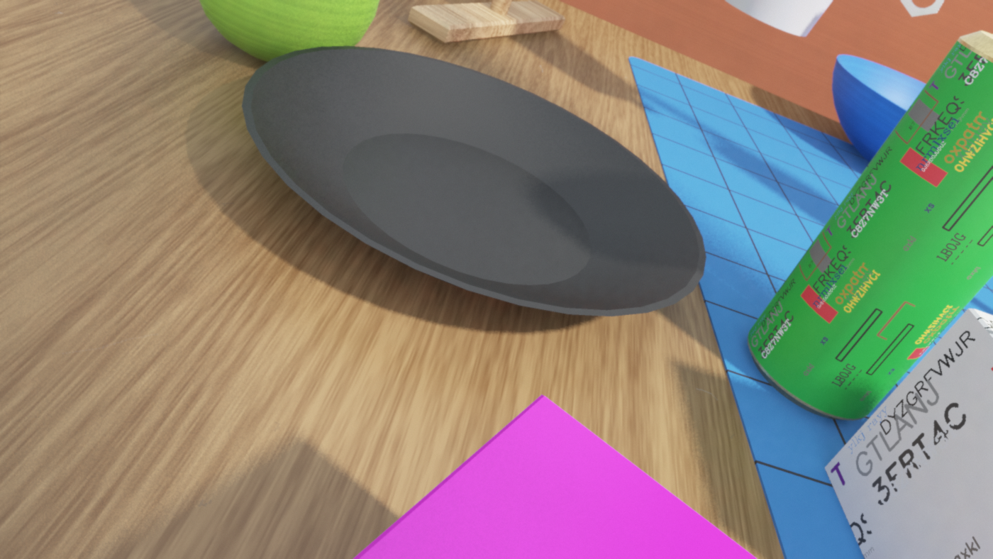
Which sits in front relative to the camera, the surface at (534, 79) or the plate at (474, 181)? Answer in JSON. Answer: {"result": "plate at (474, 181)"}
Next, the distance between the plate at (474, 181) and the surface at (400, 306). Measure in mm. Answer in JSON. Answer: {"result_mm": 98}
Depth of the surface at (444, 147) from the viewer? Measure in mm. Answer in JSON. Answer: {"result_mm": 343}
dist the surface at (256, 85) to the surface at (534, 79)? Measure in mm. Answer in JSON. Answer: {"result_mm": 238}
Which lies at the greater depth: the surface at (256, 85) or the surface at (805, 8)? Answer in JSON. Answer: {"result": "surface at (805, 8)"}
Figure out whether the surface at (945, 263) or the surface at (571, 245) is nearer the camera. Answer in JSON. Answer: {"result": "surface at (945, 263)"}
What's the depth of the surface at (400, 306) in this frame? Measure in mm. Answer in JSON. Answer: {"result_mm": 246}
